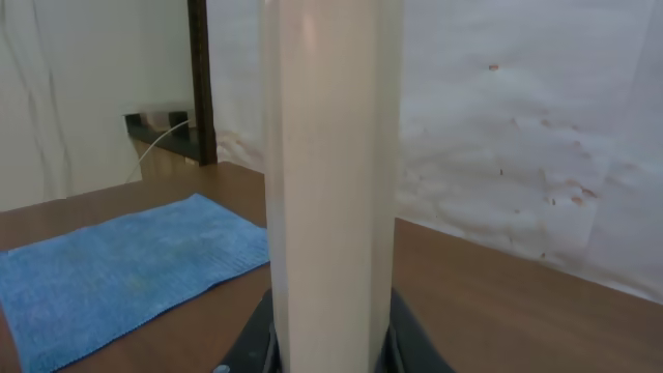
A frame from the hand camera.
(1) 1.1 metres: is the point at (92,63) farther than that from the camera?
Solution: Yes
(2) Which has the lower depth value, the point at (224,314) or the point at (174,83)?
Solution: point at (224,314)
(3) How far back from the lens is the point at (519,322) in m?
Solution: 0.345
